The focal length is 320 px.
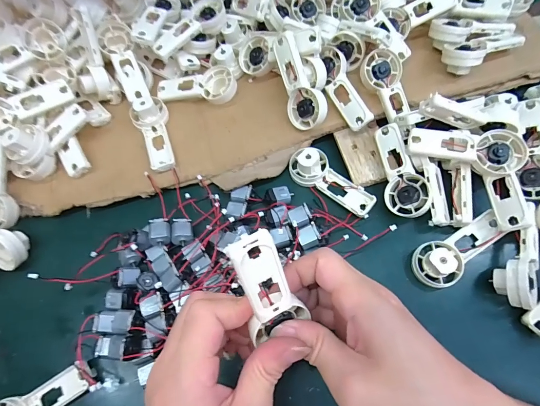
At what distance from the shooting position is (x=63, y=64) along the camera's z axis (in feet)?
1.177

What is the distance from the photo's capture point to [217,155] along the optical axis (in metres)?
0.349

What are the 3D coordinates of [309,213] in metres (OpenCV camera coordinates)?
(0.036, 0.009, 0.293)

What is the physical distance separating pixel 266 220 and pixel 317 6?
0.846ft

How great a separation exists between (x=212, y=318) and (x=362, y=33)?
303mm

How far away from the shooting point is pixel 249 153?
34.6 centimetres

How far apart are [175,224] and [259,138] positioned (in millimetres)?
128

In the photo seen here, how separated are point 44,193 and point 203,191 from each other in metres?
0.170

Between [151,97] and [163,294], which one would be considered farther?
[151,97]

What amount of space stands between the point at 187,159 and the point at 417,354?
0.272 m

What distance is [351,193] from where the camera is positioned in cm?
32.3

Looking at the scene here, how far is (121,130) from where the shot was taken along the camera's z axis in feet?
1.210

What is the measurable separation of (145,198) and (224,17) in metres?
0.221

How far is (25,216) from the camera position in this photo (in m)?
0.343

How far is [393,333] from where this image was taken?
17.2 centimetres

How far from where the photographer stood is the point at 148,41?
0.347m

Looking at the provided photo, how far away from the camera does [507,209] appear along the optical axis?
280mm

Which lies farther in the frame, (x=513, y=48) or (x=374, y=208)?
(x=513, y=48)

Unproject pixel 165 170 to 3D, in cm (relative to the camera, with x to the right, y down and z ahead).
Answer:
(-11.0, -3.5, 34.0)

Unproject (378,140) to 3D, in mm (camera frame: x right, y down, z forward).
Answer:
(109, -63, 324)

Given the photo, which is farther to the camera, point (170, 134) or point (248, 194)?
point (170, 134)
